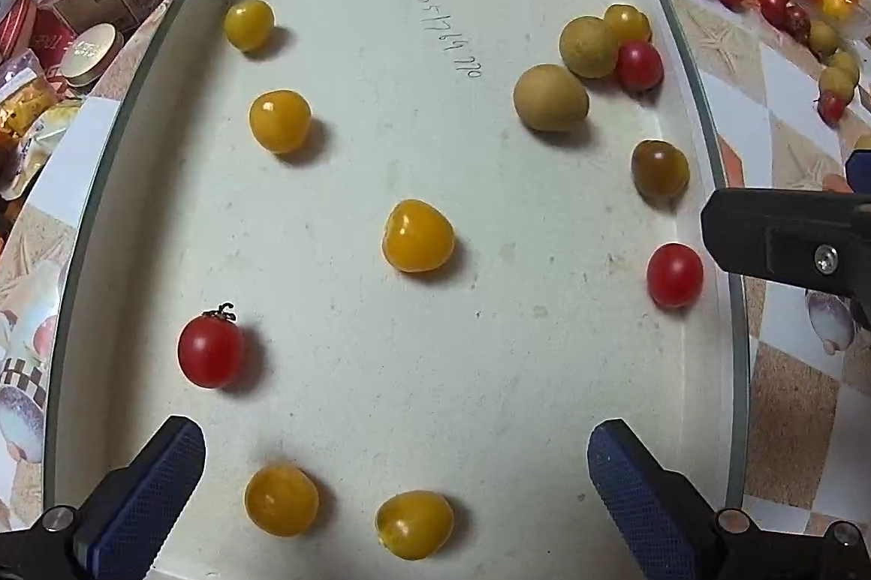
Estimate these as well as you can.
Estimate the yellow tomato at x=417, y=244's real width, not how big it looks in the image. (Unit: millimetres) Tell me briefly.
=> Measured across, the yellow tomato at x=417, y=244 comes to 21 mm.
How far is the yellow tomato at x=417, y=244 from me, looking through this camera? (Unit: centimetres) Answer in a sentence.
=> The yellow tomato at x=417, y=244 lies at roughly 13.4 cm from the camera.
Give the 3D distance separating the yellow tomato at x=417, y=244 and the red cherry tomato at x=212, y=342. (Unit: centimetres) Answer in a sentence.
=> In the real scene, the yellow tomato at x=417, y=244 and the red cherry tomato at x=212, y=342 are separated by 6.6 cm, point to point.
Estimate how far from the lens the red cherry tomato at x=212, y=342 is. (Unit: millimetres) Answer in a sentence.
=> The distance between the lens and the red cherry tomato at x=212, y=342 is 126 mm.
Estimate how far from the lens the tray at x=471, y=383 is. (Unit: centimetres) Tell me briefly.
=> The tray at x=471, y=383 sits 14.0 cm from the camera.
